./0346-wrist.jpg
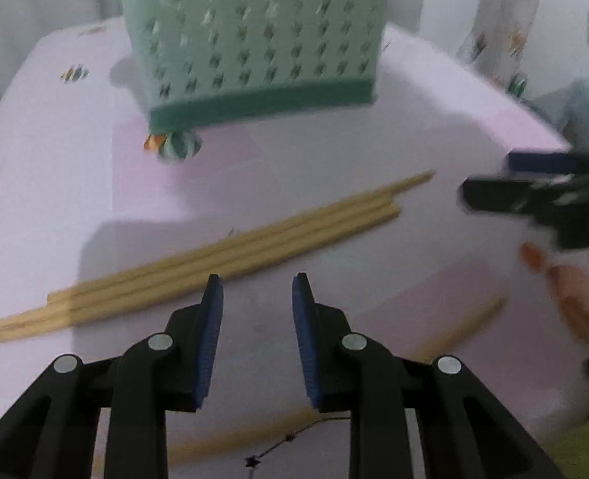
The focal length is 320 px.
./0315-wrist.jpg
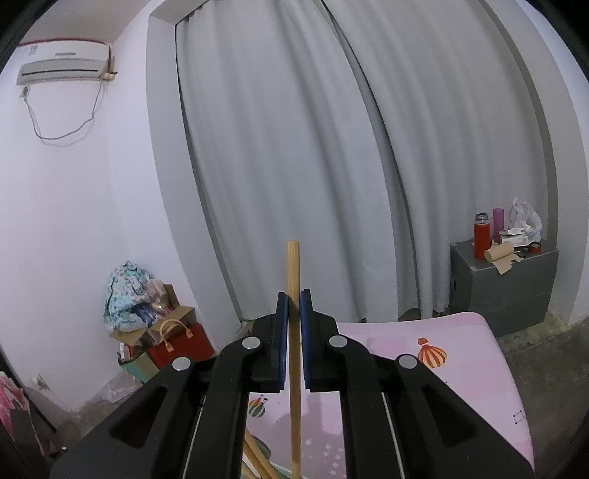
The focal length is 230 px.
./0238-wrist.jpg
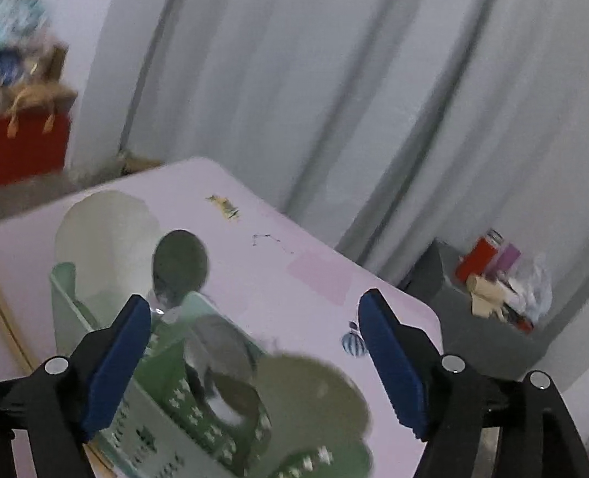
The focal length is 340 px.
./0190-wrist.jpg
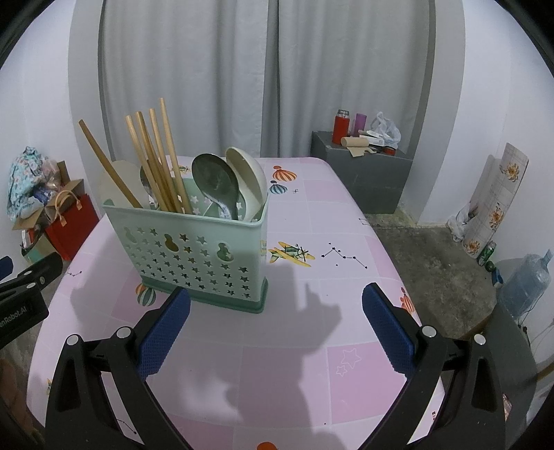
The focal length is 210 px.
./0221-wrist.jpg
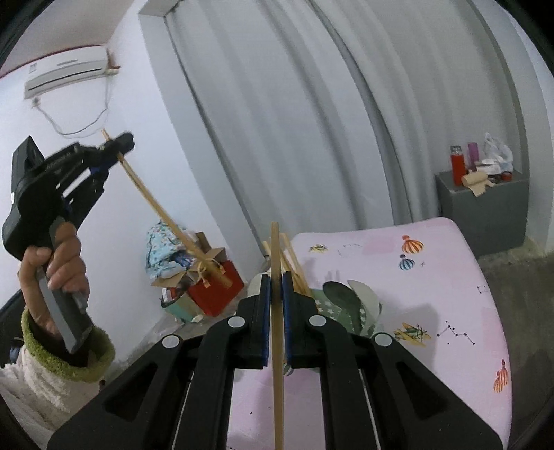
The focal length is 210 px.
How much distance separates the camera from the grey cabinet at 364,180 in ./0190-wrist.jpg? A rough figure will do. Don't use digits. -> One thousand one hundred thirty-eight millimetres
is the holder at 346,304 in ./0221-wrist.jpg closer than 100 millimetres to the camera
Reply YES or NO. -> NO
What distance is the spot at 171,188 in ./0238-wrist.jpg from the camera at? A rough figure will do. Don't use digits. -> Four hundred seventy-nine millimetres
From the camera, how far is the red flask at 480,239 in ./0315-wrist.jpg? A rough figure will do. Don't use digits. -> Seven hundred fifty-three millimetres
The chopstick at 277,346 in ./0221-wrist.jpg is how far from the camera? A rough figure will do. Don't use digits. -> One hundred thirteen millimetres
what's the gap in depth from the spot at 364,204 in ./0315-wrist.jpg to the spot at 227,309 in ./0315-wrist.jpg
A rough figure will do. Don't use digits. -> Four hundred eighty-three millimetres
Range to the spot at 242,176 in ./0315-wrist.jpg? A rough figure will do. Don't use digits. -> One thousand two hundred one millimetres
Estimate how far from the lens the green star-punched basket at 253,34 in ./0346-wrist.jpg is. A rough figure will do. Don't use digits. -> One hundred sixty millimetres
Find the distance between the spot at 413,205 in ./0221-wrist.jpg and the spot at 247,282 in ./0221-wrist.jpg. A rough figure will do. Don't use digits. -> One thousand two hundred fifty-one millimetres
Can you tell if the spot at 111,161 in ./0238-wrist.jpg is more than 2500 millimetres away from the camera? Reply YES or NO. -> NO
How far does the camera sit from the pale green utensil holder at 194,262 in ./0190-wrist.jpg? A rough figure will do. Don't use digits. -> Two hundred eight millimetres
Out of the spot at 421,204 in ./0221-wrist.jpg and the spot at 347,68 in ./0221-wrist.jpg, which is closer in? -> The spot at 347,68 in ./0221-wrist.jpg
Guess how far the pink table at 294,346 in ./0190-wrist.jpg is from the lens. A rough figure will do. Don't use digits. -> Two hundred twenty-two millimetres
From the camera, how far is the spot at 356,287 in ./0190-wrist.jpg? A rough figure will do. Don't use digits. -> Two hundred eighty-eight millimetres
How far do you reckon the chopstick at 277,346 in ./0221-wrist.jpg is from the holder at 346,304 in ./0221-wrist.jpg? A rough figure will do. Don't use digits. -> One hundred fifty-eight millimetres
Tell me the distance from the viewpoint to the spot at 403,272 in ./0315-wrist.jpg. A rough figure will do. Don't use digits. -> One thousand twenty-one millimetres
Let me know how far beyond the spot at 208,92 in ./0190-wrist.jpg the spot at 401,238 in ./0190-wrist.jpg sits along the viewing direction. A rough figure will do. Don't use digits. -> Two hundred nineteen millimetres
